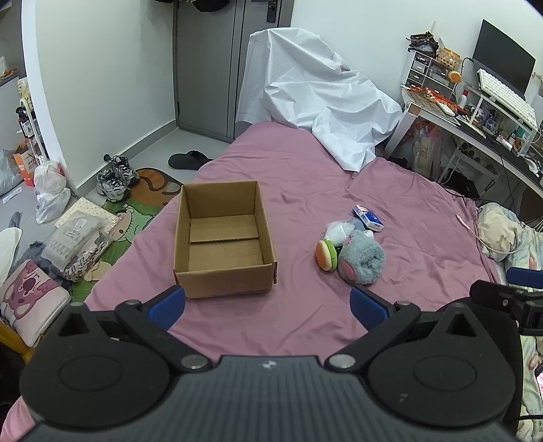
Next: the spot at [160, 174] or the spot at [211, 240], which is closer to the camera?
spot at [211, 240]
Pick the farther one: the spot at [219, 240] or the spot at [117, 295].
spot at [219, 240]
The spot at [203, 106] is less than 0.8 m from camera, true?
No
